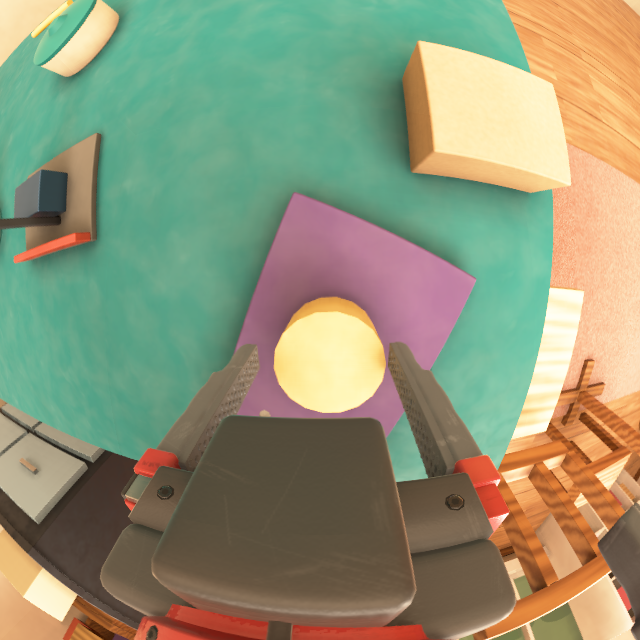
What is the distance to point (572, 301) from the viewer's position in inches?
19.26

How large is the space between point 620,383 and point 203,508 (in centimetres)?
242.0

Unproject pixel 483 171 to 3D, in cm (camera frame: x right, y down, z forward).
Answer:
(12.6, -11.4, 16.2)

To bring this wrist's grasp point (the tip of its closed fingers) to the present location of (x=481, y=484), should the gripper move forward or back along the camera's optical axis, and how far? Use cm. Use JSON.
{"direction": "back", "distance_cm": 10.9}

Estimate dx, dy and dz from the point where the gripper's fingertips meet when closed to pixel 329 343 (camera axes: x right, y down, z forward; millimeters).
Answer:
(4, -9, -10)

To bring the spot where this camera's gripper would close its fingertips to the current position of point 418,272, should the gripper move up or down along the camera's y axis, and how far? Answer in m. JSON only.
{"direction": "up", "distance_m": 0.058}

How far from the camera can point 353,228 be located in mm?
191

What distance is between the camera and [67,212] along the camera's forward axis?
207mm

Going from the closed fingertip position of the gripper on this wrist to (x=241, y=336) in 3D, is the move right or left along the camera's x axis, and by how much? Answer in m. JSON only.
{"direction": "left", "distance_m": 0.066}

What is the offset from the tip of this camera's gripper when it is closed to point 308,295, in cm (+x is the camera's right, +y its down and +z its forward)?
(-1.1, -4.1, 3.9)

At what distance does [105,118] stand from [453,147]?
1.184 feet

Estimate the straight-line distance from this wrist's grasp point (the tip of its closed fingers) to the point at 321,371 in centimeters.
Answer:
1.0

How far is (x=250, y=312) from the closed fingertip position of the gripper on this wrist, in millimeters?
78

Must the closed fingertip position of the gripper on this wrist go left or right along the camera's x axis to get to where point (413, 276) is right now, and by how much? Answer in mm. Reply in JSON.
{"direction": "right", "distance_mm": 69}

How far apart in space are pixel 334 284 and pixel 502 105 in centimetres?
19.5

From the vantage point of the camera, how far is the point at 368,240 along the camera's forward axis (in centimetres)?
19.2

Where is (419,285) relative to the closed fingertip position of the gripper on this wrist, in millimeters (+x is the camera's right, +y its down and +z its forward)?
(74, -49, 32)

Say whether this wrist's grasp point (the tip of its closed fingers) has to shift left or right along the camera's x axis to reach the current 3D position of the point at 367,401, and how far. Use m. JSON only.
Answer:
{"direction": "right", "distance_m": 0.039}

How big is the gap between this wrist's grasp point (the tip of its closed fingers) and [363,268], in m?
0.074

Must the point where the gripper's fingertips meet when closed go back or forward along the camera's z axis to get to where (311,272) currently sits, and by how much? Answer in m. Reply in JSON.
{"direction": "forward", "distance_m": 0.034}
